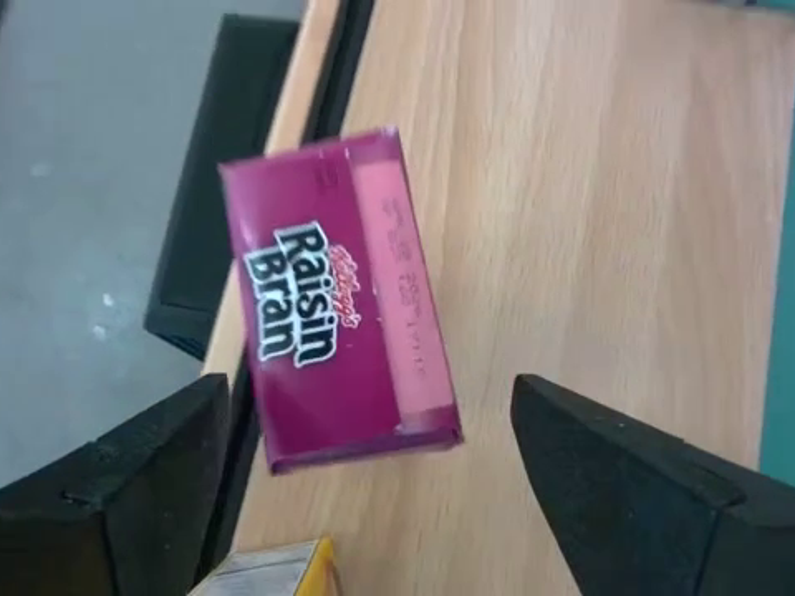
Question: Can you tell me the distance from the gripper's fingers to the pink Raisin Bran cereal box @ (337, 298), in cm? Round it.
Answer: roughly 2 cm

